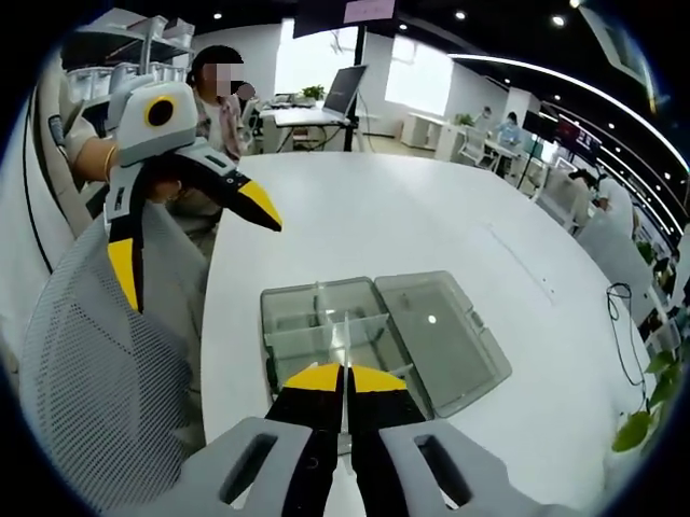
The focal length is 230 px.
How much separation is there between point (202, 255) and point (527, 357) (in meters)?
0.488

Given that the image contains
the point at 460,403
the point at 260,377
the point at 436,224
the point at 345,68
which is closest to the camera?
the point at 460,403

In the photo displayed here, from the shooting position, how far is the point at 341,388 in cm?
8.4

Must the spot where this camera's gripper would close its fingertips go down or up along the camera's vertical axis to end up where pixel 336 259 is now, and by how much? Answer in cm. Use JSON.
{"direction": "up", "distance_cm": 6.9}

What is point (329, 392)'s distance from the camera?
77mm

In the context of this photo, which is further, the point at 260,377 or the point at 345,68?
the point at 345,68

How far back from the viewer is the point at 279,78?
10.386ft

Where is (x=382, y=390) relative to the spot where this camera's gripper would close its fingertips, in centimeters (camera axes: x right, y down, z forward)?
(1.0, -1.2, -4.6)

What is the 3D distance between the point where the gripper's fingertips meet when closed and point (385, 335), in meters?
0.098

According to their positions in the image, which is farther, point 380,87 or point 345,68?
point 380,87

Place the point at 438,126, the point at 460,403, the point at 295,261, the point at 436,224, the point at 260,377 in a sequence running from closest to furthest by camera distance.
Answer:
the point at 460,403 < the point at 260,377 < the point at 295,261 < the point at 436,224 < the point at 438,126

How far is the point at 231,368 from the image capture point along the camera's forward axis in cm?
19.0

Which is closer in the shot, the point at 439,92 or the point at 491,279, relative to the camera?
the point at 491,279

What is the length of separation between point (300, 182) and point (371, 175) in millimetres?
204

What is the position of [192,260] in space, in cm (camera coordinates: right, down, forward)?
(-21.1, -0.5, 26.4)

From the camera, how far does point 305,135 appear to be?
3.349 m

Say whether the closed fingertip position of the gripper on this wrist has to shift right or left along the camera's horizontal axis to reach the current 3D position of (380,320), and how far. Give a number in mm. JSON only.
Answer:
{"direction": "right", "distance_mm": 27}

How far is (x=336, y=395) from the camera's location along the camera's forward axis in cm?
7.5

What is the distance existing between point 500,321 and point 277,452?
0.331m

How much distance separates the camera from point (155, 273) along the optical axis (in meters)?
0.199

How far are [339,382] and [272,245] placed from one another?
0.281 meters

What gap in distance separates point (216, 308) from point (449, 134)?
4.059m

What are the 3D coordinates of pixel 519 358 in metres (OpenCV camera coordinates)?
(0.233, 0.127, 0.221)

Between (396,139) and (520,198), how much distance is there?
4.536m

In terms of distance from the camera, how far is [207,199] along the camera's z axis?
0.909 meters

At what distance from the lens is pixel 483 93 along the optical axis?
3.713 metres

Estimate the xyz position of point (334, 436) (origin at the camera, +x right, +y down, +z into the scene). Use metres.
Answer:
(-0.003, 0.052, 0.054)
